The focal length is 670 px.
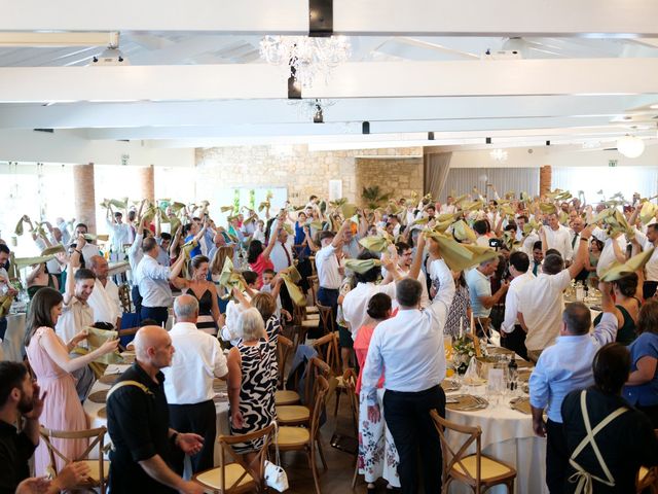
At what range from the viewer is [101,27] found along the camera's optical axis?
3768 millimetres

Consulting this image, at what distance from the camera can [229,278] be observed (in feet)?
18.1

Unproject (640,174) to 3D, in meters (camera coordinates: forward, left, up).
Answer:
(24.78, -11.53, 2.69)

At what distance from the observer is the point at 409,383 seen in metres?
4.13

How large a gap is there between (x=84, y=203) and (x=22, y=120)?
5.05 m

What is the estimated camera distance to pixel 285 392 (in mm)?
5617

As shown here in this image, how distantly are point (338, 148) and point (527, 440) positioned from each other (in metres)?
11.8

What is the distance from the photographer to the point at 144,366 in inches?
122

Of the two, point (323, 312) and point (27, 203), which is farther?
point (27, 203)

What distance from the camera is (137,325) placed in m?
7.33

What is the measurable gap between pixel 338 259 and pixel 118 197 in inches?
441

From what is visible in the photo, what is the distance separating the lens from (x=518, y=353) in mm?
6125

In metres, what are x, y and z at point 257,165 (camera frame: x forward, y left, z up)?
(21.19, 2.26, 2.59)

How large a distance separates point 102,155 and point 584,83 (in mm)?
11362

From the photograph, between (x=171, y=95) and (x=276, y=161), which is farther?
(x=276, y=161)

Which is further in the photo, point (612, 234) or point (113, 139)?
point (113, 139)

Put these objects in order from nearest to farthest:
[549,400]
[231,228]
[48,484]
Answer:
[48,484] < [549,400] < [231,228]

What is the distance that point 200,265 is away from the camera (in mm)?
6238

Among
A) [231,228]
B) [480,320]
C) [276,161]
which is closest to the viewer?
[480,320]

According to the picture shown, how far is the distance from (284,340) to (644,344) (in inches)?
118

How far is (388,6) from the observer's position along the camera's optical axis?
3762mm

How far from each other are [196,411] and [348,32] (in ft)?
7.97

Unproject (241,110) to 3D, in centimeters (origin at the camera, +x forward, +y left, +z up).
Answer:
(867, 114, 177)
